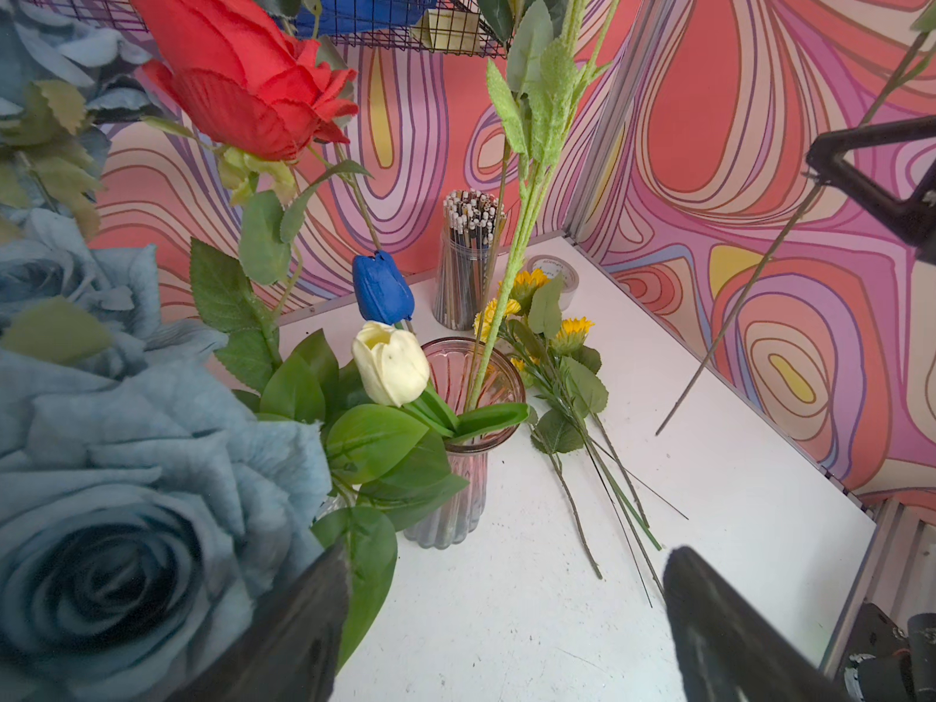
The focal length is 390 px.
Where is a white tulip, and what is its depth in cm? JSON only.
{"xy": [387, 352], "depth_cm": 18.1}
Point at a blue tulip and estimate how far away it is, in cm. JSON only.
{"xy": [387, 303], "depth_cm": 23.0}
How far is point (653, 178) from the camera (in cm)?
74.4
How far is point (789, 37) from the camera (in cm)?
53.2
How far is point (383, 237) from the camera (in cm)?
62.2
